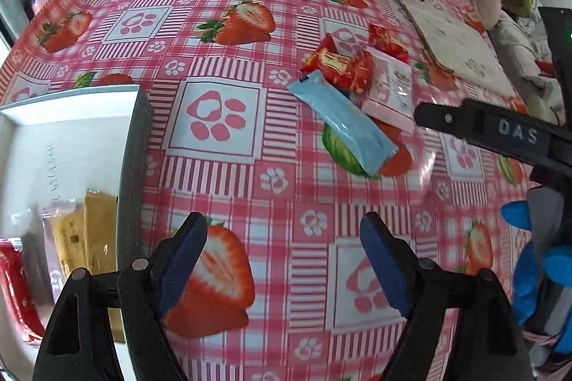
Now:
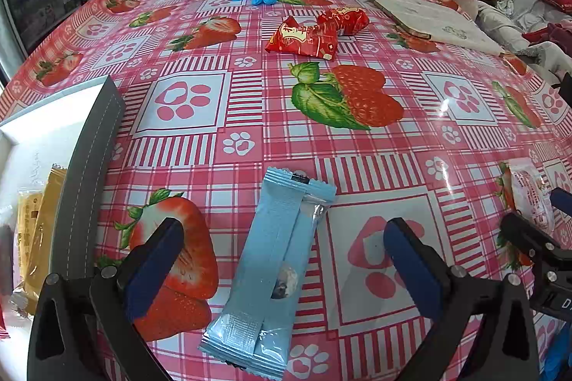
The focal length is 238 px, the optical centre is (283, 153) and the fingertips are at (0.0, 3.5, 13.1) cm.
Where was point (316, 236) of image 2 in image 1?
[328, 266]
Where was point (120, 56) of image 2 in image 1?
[138, 30]
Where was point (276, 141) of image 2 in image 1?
[306, 182]
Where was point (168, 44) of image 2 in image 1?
[195, 29]
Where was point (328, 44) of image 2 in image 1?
[363, 79]
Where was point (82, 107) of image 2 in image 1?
[106, 107]
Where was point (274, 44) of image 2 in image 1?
[311, 65]
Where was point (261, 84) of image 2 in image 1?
[295, 112]
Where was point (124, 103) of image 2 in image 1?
[152, 108]
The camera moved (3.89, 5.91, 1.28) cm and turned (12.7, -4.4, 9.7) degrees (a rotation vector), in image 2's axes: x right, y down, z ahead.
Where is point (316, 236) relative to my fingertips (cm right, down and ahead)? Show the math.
Match in image 1: (328, 266)
Lens distortion: too large to triangulate
Depth ~ 10.9 cm
Right of the camera ~ 1.6 cm
Down from the camera ~ 4.0 cm
Offset = (right, down, depth) - fingertips = (1.6, 4.0, 10.9) - (0.0, 3.5, 13.1) = (1.6, 0.5, -2.2) cm
If I closed now, would that point be between the fingertips? yes
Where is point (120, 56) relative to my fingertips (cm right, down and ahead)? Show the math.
Match in image 1: (138, 30)
Lens distortion: too large to triangulate
Depth ~ 22.0 cm
Right of the camera ~ -19.7 cm
Down from the camera ~ -11.8 cm
Offset = (right, down, depth) - fingertips = (-19.7, -11.8, 22.0) - (0.0, 3.5, 13.1) = (-19.7, -15.3, 8.9) cm
If I closed now, would that point be between the fingertips? no
